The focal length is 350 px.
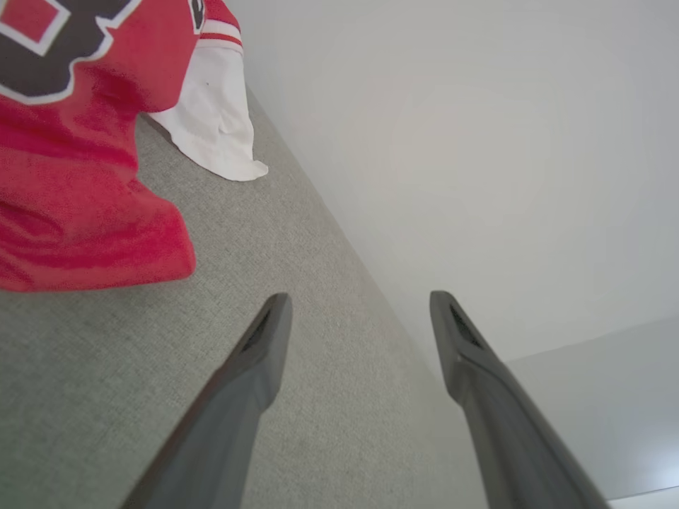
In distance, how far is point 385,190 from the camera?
579mm

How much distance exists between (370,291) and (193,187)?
0.25m

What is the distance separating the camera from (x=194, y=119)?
0.23 metres

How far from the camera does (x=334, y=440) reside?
250 millimetres

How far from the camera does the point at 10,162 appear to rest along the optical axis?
4.28 inches

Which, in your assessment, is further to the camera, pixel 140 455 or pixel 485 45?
pixel 485 45

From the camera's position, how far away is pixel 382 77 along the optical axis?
0.48 metres

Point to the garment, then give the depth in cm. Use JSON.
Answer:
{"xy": [42, 177], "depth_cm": 11.3}

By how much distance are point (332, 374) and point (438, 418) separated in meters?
0.26

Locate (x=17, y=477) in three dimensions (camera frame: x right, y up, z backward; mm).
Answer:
(-106, -74, -116)

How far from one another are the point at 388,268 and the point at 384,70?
0.35 meters

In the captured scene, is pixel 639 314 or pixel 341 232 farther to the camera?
pixel 639 314

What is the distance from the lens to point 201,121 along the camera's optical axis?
0.764 ft

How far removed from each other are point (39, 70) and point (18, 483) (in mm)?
136

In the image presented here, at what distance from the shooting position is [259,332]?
3.62 inches

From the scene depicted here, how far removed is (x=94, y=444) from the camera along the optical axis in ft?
0.45

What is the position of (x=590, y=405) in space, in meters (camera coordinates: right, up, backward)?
(0.640, -0.388, -0.839)

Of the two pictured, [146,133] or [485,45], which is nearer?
[146,133]
